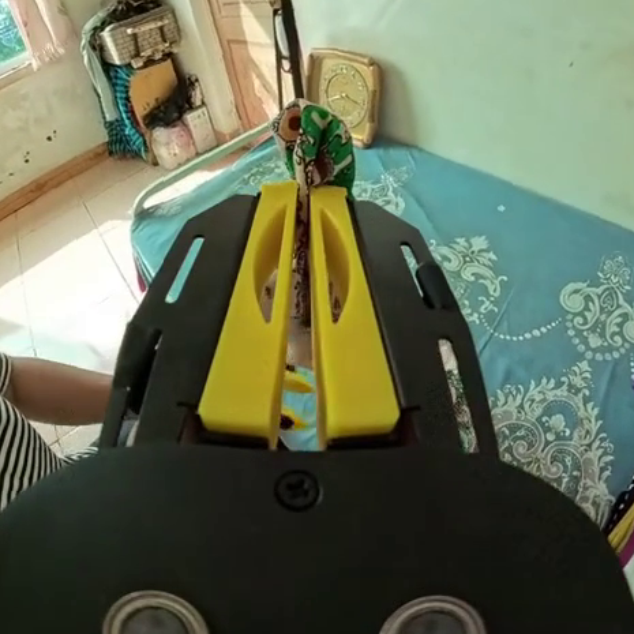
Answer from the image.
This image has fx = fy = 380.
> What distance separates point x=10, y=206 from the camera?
about 288 centimetres
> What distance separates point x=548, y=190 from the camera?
about 111 centimetres
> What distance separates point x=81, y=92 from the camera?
about 263 centimetres
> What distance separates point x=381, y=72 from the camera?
about 126 centimetres
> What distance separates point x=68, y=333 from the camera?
about 195 centimetres
